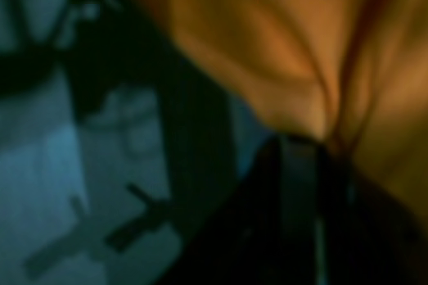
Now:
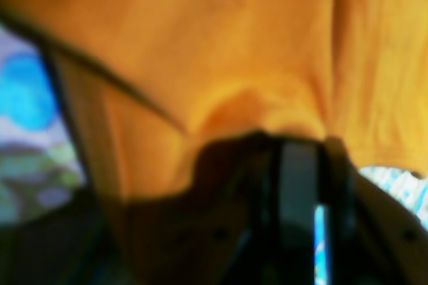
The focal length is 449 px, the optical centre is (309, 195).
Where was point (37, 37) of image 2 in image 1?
moved
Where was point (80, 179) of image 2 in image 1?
moved
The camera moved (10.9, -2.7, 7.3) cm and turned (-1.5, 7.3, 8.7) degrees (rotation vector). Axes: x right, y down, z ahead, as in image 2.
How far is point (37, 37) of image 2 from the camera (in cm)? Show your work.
Match in image 1: it moved, so can't triangulate
Depth by eye: about 7.7 cm
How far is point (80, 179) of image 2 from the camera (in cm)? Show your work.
Match in image 1: it moved, so can't triangulate
Depth by eye: about 9.5 cm
